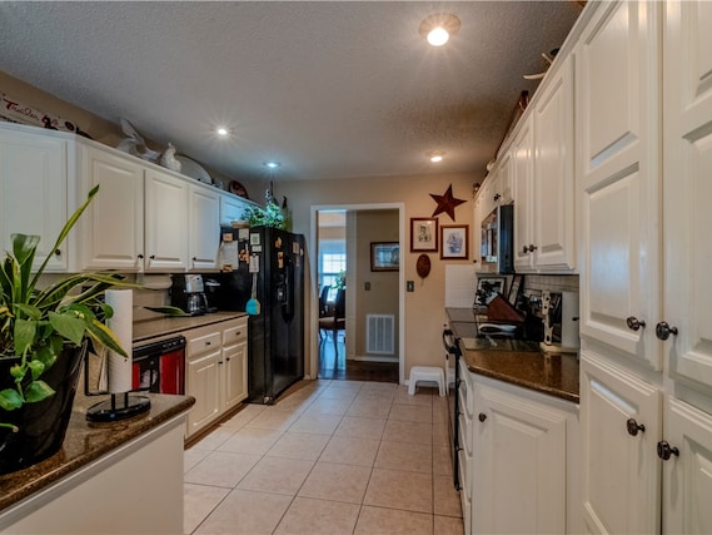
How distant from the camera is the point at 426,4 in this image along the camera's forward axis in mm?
1442

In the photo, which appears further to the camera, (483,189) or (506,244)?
(483,189)

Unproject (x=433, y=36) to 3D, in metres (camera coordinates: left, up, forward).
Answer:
(-0.36, 1.07, 1.60)

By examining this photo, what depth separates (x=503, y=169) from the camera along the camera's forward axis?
233 centimetres

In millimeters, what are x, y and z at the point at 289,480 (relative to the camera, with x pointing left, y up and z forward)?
(414, -1341, 2200)

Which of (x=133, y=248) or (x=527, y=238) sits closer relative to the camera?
(x=527, y=238)

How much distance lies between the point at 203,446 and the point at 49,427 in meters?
2.14

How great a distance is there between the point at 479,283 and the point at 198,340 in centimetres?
283

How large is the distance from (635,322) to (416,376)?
3127 mm

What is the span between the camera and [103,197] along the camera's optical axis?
2287mm

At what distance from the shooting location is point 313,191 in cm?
427

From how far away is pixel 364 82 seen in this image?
205 centimetres

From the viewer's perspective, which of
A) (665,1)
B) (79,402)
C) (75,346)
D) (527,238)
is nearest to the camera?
(665,1)

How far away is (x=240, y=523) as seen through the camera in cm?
185

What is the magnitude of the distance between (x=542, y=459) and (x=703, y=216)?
3.29 feet

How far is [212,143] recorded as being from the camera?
3.09 m

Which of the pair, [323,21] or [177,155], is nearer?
[323,21]

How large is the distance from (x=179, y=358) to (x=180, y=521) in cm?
161

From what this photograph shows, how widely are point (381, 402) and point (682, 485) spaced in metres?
3.04

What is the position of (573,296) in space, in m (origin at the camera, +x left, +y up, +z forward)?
(-1.05, -0.14, 1.62)

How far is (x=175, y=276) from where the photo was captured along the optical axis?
324 cm

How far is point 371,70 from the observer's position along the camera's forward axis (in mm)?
1932

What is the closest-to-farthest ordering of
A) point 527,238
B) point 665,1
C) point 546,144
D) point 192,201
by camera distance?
1. point 665,1
2. point 546,144
3. point 527,238
4. point 192,201
